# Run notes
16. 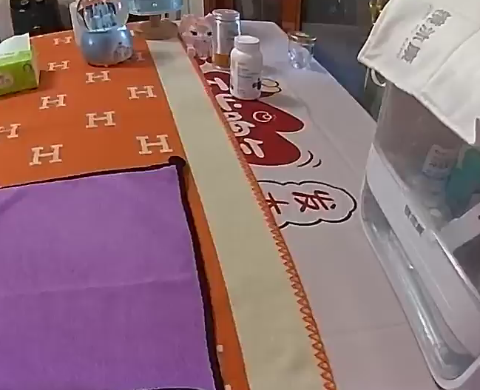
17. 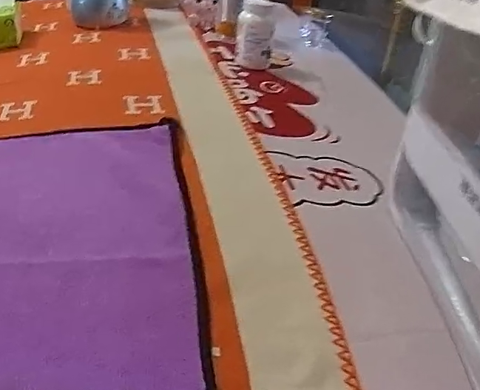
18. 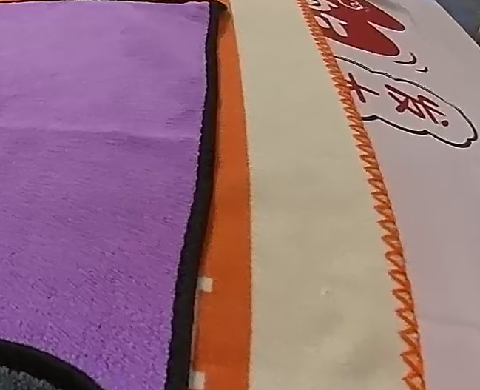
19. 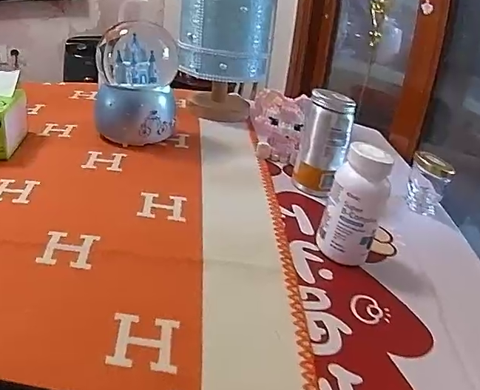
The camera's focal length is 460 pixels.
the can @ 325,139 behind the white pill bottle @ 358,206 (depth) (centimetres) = 11.7
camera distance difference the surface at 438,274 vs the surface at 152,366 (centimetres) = 18.0
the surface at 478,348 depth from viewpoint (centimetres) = 34.6
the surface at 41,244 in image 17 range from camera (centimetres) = 31.3
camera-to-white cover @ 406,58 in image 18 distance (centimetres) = 39.5
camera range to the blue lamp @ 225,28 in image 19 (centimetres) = 60.8
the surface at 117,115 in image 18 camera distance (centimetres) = 22.7
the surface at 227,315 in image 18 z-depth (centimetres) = 16.2
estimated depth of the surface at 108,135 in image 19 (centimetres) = 53.8
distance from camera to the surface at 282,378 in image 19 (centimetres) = 26.7
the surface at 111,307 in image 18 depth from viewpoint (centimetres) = 14.9
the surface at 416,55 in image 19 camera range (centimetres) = 72.1
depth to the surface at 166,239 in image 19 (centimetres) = 37.7
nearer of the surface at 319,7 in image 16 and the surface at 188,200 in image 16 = surface at 188,200 in image 16
